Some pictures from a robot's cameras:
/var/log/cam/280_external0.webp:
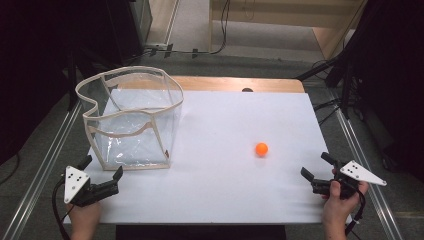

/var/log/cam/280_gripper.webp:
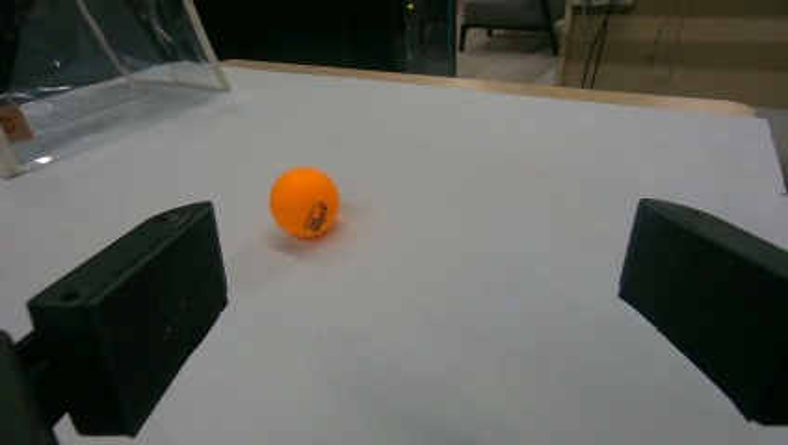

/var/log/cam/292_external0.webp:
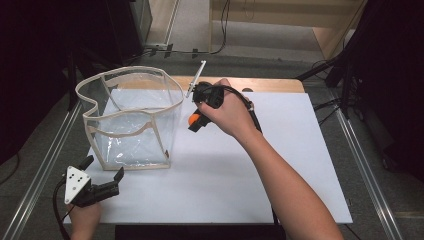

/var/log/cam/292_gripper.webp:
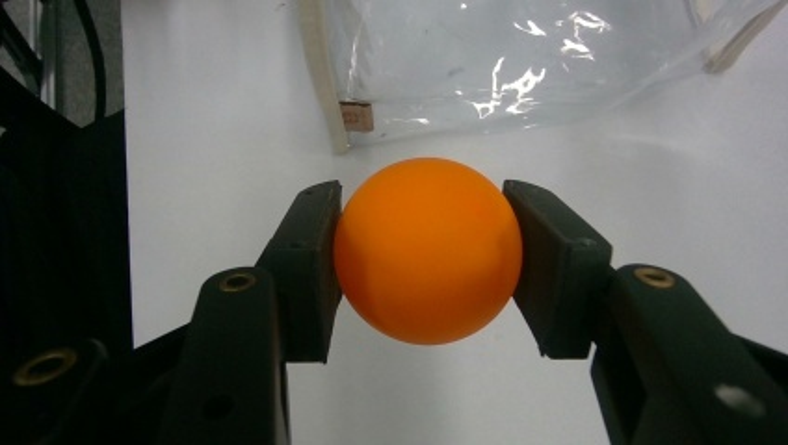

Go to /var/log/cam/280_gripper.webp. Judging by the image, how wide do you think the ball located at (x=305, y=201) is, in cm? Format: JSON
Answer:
{"result_cm": 3.8}
